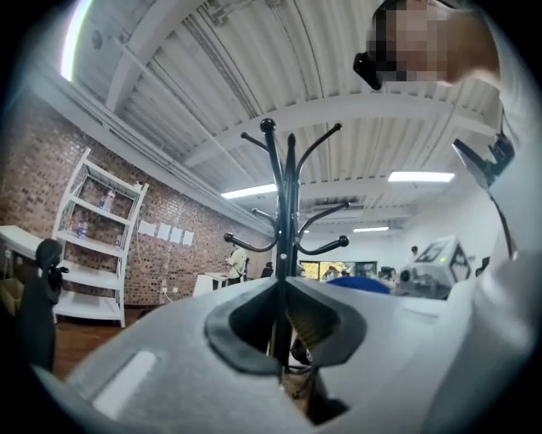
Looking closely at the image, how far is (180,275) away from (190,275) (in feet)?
0.71

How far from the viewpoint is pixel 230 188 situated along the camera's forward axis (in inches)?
118.43

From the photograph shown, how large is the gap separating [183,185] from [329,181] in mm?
2964

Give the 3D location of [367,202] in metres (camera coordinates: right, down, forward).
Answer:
(2.443, -0.351, 3.002)

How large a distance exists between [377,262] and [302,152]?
462.1cm

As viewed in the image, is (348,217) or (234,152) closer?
(234,152)

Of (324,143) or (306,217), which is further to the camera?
(306,217)

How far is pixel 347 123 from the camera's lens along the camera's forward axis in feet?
4.12

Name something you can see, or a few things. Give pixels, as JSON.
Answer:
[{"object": "pole", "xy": [289, 211]}]

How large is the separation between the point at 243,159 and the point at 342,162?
66.62 inches

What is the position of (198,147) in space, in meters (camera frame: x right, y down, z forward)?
(-1.270, -1.120, 1.763)

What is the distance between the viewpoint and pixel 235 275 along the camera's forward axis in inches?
98.35

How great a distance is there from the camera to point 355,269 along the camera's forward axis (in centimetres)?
400.4

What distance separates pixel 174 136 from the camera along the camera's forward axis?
155.0 cm

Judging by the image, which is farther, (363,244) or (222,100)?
(363,244)

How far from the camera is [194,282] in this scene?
2272 mm

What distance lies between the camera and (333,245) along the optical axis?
7.72 inches

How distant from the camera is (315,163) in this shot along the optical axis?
2026 mm
